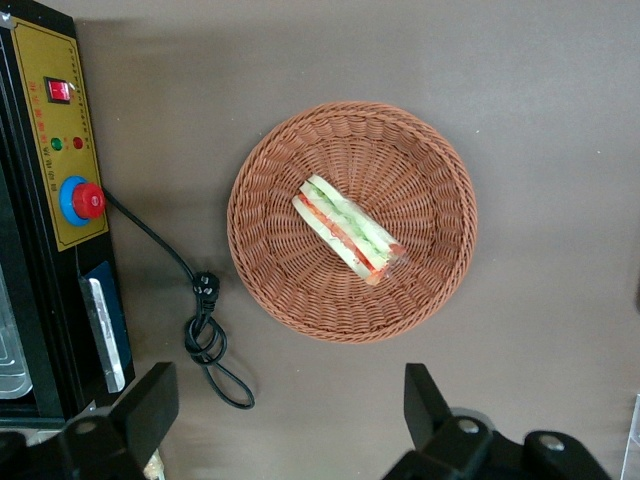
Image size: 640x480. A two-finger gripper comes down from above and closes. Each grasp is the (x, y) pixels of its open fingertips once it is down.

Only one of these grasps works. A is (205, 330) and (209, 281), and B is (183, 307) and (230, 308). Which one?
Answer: B

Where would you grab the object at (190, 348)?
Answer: [[182, 312], [225, 305]]

